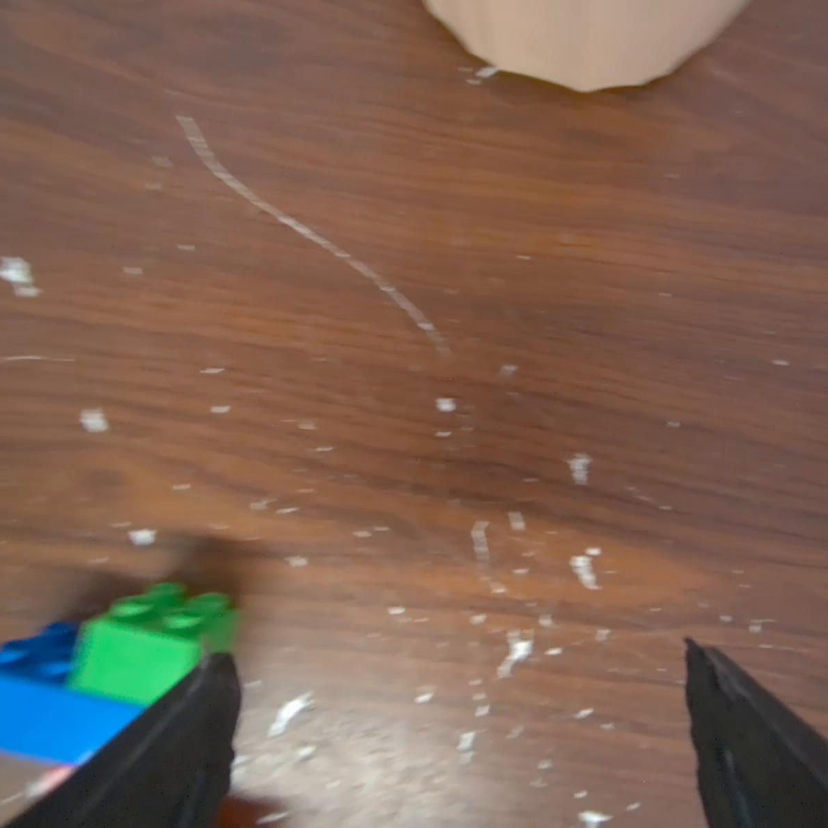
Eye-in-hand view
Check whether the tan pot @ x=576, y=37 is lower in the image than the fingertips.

No.

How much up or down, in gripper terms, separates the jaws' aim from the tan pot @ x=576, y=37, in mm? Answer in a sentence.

Go 127 mm up.

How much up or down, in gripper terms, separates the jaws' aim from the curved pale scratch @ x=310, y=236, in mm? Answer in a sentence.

Go 65 mm up.

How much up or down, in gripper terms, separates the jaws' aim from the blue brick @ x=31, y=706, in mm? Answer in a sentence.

Go 45 mm down.

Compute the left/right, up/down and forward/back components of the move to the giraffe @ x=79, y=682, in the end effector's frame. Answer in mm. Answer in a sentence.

The TCP reaches the giraffe @ x=79, y=682 after a tool-frame translation of 113 mm to the left, 41 mm down and 28 mm forward.

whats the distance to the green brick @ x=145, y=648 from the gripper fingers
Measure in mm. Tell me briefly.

approx 104 mm

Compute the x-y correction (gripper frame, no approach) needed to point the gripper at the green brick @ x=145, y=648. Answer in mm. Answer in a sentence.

In the gripper's frame, pointing the fingers straight at the green brick @ x=145, y=648 calls for a shift of 93 mm to the left and 34 mm down.

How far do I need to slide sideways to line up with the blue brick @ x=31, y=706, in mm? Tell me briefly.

Around 125 mm to the left.

